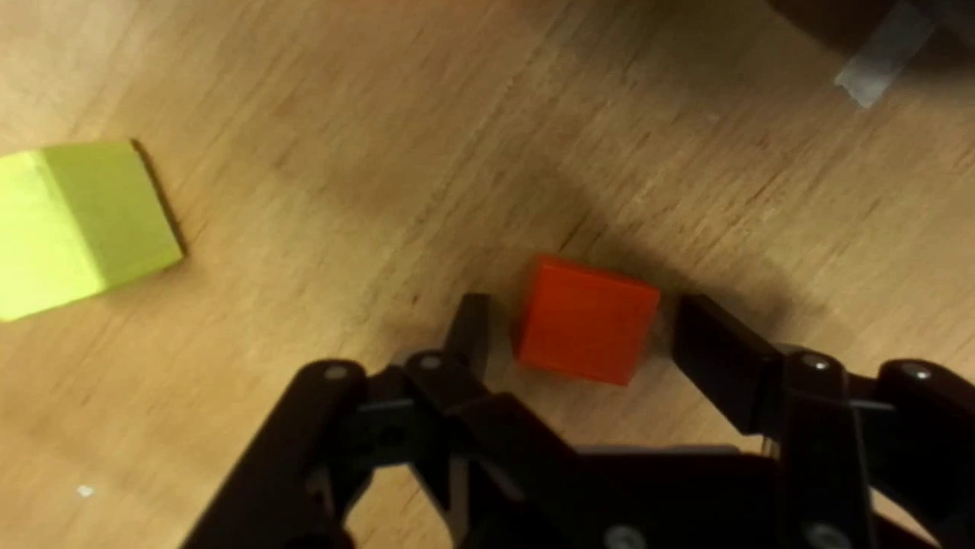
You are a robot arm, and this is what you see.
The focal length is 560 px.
Width of the orange-red block at pixel [590, 311] please.
=> 3.2 cm.
Distance between the light green block at pixel [86, 231] and the orange-red block at pixel [590, 311] please
=> 11.9 cm.
For this image, determine the depth of the orange-red block at pixel [590, 311].
=> 14.4 cm.
What depth does the camera see the light green block at pixel [86, 231] at?
=> 12.4 cm.
